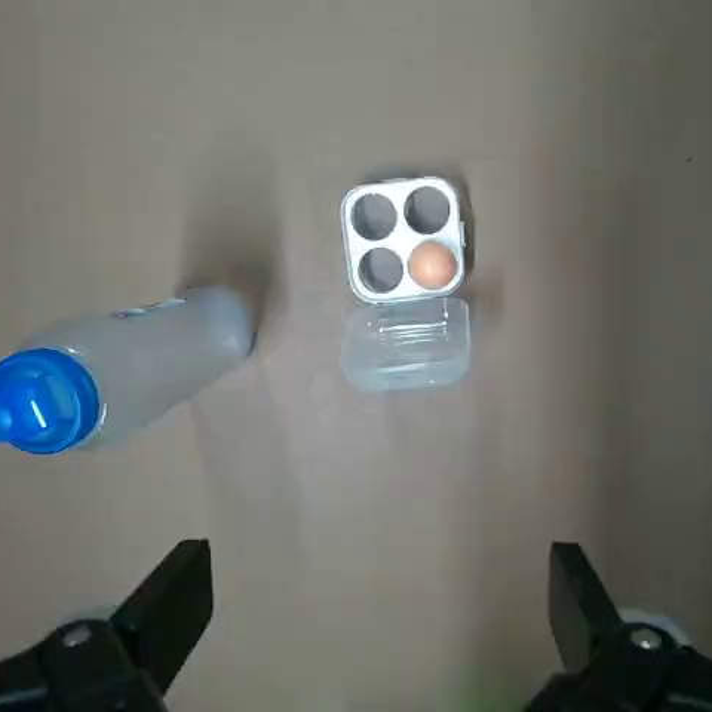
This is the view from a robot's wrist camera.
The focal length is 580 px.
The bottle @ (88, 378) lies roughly 27 centimeters from the fingertips.
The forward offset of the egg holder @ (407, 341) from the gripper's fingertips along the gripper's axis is 37 centimeters.
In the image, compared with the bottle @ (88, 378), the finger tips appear lower.
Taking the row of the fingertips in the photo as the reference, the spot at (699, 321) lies above it.
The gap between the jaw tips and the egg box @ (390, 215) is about 40 centimeters.
